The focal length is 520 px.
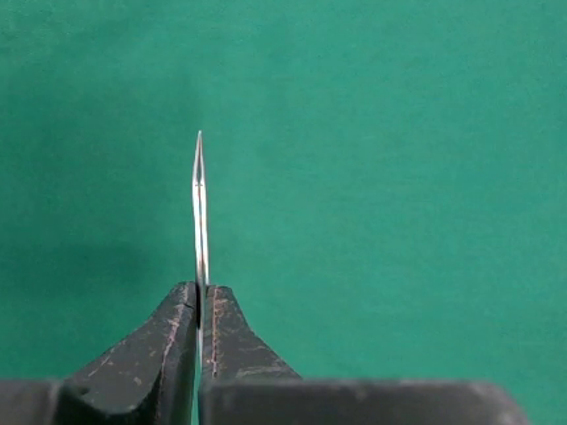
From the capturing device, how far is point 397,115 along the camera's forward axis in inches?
8.50

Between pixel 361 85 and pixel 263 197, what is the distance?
59mm

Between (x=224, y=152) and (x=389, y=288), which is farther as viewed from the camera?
(x=389, y=288)

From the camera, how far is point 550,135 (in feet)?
0.766

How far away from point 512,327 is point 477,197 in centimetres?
6.3

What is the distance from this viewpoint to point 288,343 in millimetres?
216

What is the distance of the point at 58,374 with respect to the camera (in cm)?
19.4

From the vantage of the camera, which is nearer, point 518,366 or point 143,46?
point 143,46

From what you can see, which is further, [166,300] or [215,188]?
[215,188]

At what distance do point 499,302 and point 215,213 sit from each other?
0.435 ft

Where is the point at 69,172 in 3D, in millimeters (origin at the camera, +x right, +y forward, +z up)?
(-80, 186, 15)

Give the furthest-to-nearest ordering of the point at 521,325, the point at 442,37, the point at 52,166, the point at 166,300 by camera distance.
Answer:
the point at 521,325 > the point at 442,37 > the point at 52,166 > the point at 166,300

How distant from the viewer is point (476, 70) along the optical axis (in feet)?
0.728

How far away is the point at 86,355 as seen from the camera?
19.6 cm

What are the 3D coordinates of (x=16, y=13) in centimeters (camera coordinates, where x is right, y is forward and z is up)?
(-9.4, 17.6, 7.0)

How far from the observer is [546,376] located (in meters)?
0.249

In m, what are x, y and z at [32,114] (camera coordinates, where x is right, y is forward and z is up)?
(-0.091, 0.181, 0.036)

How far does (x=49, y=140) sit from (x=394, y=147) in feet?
0.442

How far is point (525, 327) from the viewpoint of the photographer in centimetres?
24.3

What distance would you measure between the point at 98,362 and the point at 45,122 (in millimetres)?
126

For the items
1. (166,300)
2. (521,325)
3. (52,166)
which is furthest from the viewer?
(521,325)

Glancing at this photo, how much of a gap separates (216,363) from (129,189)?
12.1 centimetres

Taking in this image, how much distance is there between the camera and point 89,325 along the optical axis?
19.5 centimetres
